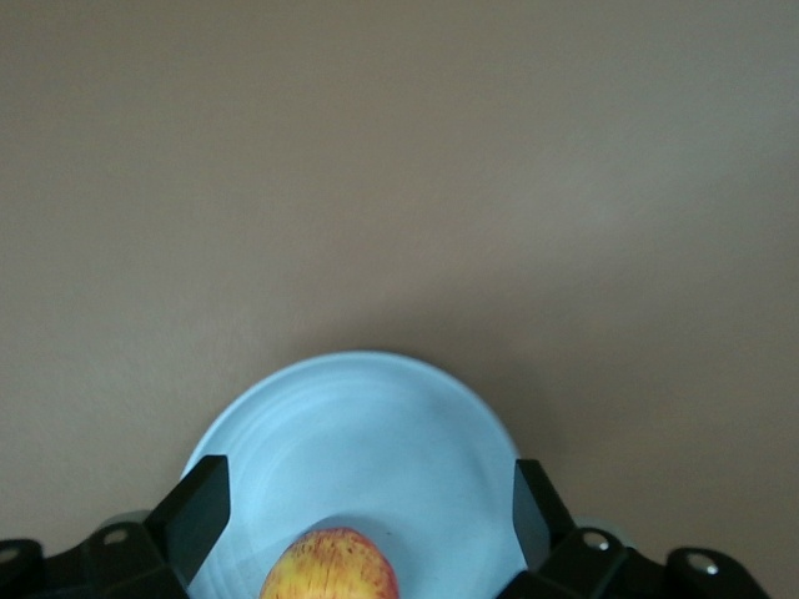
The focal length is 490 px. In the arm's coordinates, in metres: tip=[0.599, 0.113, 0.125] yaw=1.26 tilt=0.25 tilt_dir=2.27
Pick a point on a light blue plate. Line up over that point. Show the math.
Light blue plate: pixel (370, 442)
Going straight down, the gripper lands at: (358, 436)
Error right in the picture ≈ 0.007 m
Error up in the picture ≈ -0.004 m
Picture right, in the arm's axes = (cos(yaw), sin(yaw)) = (cos(1.26), sin(1.26)) = (0.306, 0.952)
Picture up, in the arm's axes = (-sin(yaw), cos(yaw)) = (-0.952, 0.306)
Move = error right * picture right + error up * picture up = 0.007 * (0.306, 0.952) + (-0.004) * (-0.952, 0.306) = (0.006, 0.005) m
Goal = tip + move = (0.599, 0.113) + (0.006, 0.005) = (0.605, 0.118) m
Distance to move = sqrt(0.006^2 + 0.005^2) = 0.008 m
Lined up before the move (within 0.02 m)? 0.008 < 0.02, so yes
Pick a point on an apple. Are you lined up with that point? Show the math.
Apple: pixel (331, 562)
Going straight down, the gripper lands at: (358, 436)
Error right in the picture ≈ -0.015 m
Error up in the picture ≈ -0.053 m
Picture right, in the arm's axes = (cos(yaw), sin(yaw)) = (cos(1.26), sin(1.26)) = (0.306, 0.952)
Picture up, in the arm's axes = (-sin(yaw), cos(yaw)) = (-0.952, 0.306)
Move = error right * picture right + error up * picture up = -0.015 * (0.306, 0.952) + (-0.053) * (-0.952, 0.306) = (0.046, -0.030) m
Goal = tip + move = (0.599, 0.113) + (0.046, -0.030) = (0.645, 0.083) m
Distance to move = sqrt(0.046^2 + (-0.030)^2) = 0.055 m
Lined up (within 0.02 m)? 0.055 >= 0.02, so no
